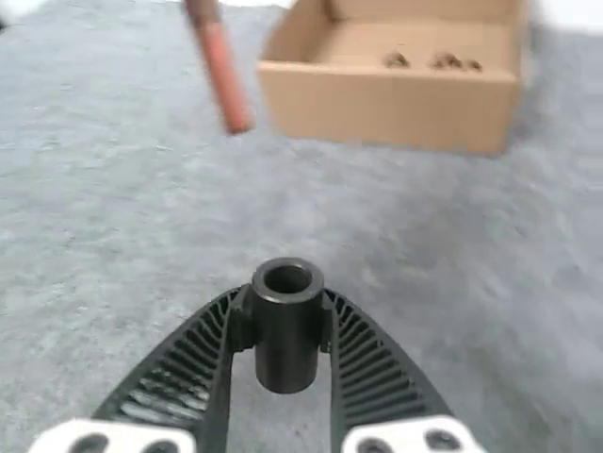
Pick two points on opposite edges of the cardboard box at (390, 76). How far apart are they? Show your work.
Actual size ≈ 18.2 cm
Endpoints: (259, 76), (520, 76)
Apparent size = 520 − 259 = 261 px
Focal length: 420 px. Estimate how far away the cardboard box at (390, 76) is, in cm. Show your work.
Distance = focal length × actual size ÷ apparent size = 420 × 18.2 ÷ 261 = 29.3 cm
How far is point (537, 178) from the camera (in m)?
0.305
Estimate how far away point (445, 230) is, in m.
0.291
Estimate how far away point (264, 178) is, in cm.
34.8
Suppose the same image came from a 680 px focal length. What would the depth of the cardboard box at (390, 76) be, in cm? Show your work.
Distance = focal length × actual size ÷ apparent size = 680 × 18.2 ÷ 261 = 47.4 cm
